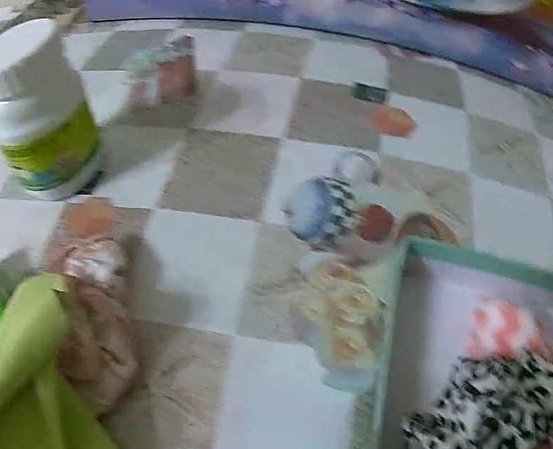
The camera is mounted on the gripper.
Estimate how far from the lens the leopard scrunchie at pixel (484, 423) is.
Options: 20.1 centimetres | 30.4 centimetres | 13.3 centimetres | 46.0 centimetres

13.3 centimetres

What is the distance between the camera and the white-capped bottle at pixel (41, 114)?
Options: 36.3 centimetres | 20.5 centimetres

20.5 centimetres

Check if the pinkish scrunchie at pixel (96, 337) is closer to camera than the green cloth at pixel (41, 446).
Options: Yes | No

No

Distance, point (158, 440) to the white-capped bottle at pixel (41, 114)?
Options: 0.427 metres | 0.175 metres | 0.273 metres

0.175 metres

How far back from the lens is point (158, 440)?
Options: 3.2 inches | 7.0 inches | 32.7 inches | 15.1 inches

7.0 inches

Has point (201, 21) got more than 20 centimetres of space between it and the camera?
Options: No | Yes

Yes

